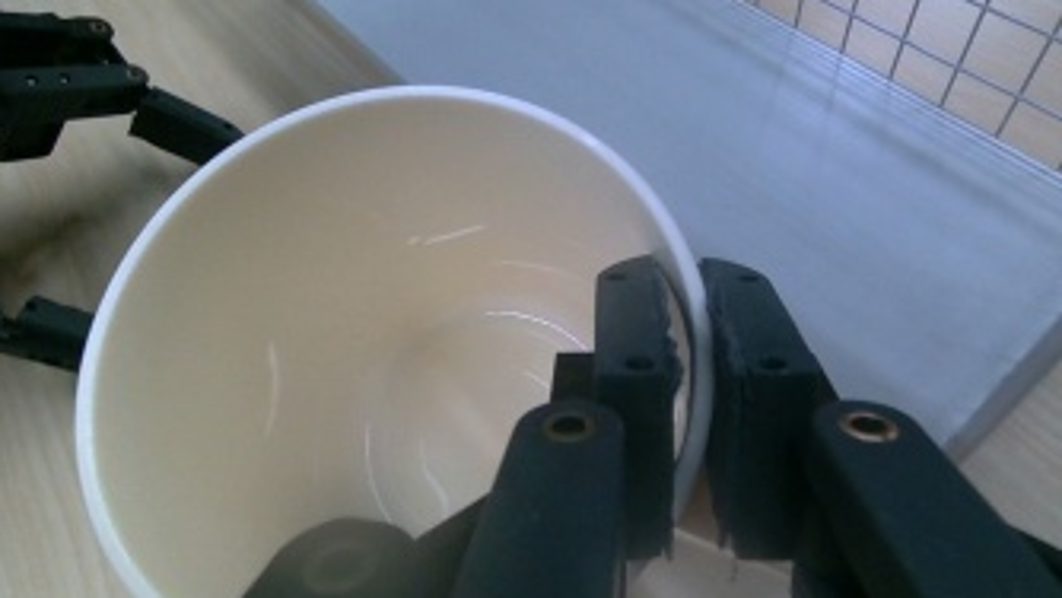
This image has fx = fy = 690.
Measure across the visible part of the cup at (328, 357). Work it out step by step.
Physical size: about 9.0 cm
Edges: (78, 432), (687, 250)
Size in the image = sqrt((687 - 78)^2 + (432 - 250)^2) = 636 px
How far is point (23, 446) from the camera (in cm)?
22.1
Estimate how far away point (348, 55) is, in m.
0.344
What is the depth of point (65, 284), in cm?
26.1
